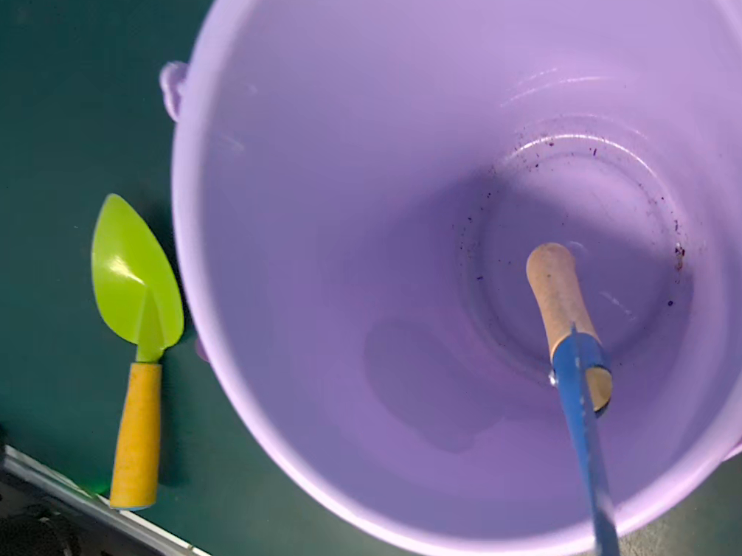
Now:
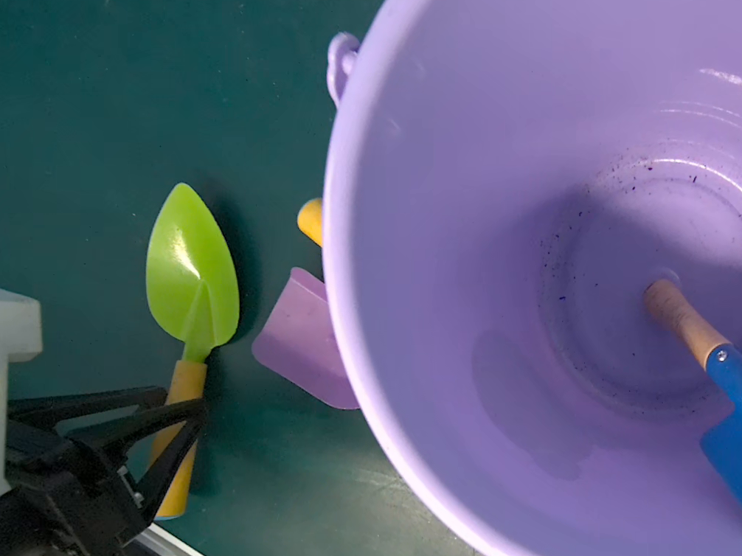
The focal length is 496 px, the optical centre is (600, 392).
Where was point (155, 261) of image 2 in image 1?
[99, 271]
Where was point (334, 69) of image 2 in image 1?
[170, 96]
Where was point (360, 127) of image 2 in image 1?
[196, 151]
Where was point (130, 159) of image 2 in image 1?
[66, 173]
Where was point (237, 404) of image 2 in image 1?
[195, 400]
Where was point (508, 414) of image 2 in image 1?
[404, 395]
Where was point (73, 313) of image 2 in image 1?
[35, 325]
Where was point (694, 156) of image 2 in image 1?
[591, 130]
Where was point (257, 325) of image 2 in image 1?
hidden
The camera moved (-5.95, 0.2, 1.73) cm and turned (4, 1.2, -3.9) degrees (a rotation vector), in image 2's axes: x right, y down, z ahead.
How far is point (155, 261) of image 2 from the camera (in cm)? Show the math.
Same point in image 1: (99, 271)
Lens distortion: small, but non-square pixels can throw off triangulation
Depth by eye ≈ 33.4 cm
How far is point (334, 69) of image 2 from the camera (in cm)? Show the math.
Same point in image 1: (170, 96)
Lens distortion: small, but non-square pixels can throw off triangulation
Depth by eye ≈ 15.1 cm
